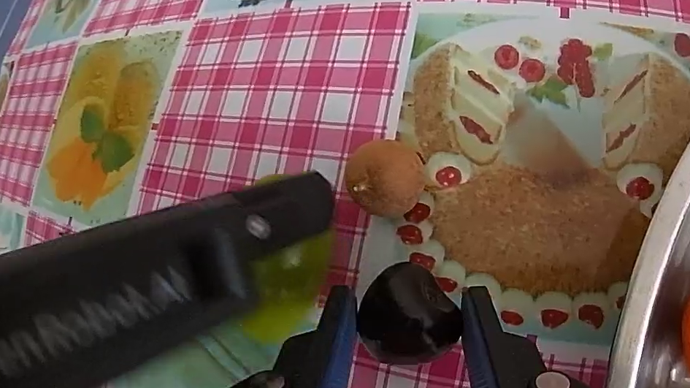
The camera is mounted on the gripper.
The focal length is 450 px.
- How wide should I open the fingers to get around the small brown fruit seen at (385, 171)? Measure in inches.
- Somewhere near 1.0 in.
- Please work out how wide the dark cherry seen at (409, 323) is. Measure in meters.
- Probably around 0.026 m.
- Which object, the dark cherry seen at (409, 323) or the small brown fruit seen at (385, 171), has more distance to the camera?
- I'd go with the small brown fruit.
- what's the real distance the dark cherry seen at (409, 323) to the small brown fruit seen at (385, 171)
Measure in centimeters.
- Roughly 4.8 cm in a straight line.
